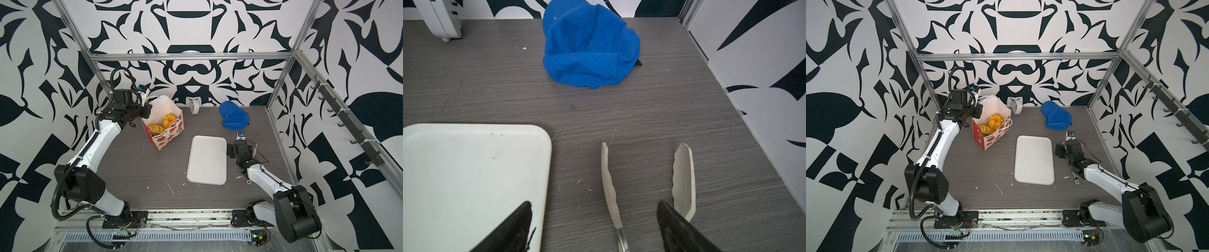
The separation between the fingertips and the flat white tray at <468, 174> measures 188 millimetres.
